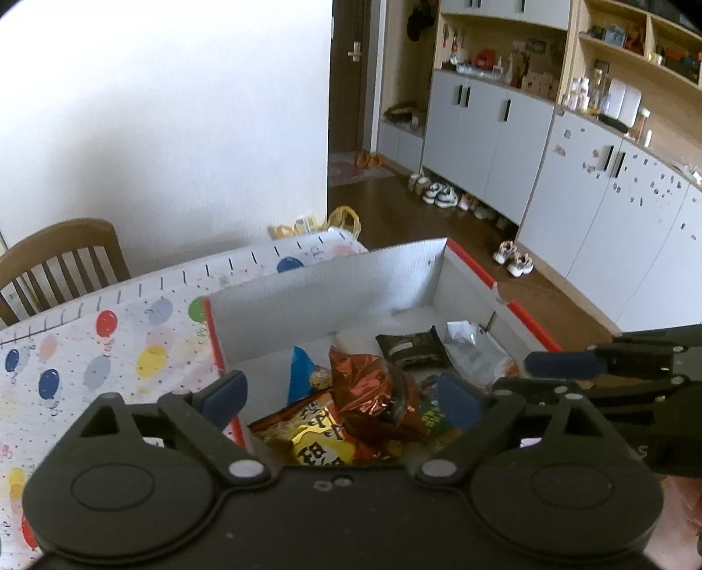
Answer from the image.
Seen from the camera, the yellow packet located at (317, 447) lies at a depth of 8.9 in.
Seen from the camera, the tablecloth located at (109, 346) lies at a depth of 13.8 in.
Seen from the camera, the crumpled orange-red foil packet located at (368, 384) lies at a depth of 9.4 in.
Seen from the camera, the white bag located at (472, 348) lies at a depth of 13.2 in.
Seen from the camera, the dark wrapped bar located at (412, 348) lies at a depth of 13.6 in.
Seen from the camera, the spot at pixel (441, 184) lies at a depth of 88.6 in.
